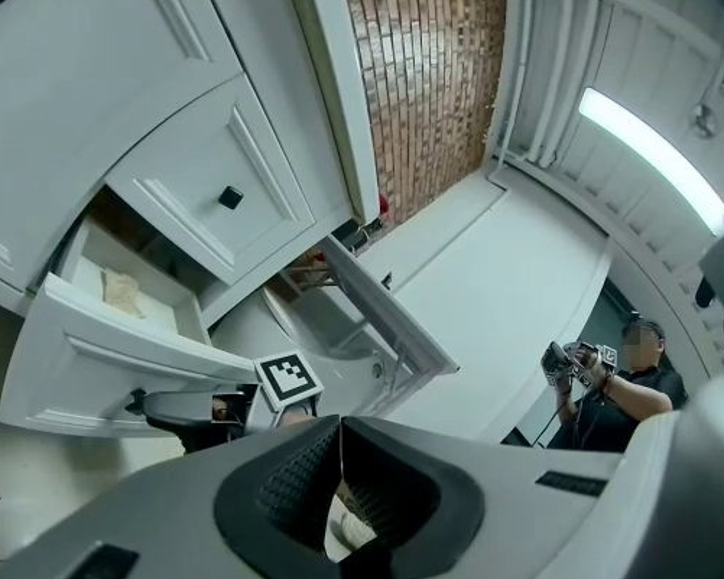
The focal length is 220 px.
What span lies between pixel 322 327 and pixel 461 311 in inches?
33.03

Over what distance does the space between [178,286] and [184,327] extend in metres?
0.076

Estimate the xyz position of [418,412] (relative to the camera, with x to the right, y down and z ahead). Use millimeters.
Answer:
(314, 666, 1070)

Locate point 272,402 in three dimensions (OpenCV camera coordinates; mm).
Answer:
(-92, 116, 197)

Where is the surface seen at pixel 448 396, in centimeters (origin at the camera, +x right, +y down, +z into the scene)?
(48.5, 58.4, 108.3)

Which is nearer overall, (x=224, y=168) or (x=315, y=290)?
(x=224, y=168)

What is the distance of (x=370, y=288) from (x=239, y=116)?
1.729 ft

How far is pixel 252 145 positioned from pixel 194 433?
1.207 feet

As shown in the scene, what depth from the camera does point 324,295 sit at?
129.2 centimetres

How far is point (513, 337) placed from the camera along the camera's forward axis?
1167mm

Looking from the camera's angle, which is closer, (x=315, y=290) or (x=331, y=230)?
(x=331, y=230)

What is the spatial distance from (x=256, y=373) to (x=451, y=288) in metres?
1.309

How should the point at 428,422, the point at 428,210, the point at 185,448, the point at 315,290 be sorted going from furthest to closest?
the point at 428,210 → the point at 315,290 → the point at 428,422 → the point at 185,448

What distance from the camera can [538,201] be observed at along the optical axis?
5.021 ft

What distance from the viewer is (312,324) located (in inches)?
48.35

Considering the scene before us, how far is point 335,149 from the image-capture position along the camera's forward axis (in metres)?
0.355

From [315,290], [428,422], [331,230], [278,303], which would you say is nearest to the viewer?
[331,230]

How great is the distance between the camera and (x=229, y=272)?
1.202 feet

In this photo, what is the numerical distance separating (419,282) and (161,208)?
130.9 cm

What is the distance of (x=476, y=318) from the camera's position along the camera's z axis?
4.068 feet

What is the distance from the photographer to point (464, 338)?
120.1cm

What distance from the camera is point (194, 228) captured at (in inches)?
10.81

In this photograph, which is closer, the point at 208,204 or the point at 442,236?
the point at 208,204
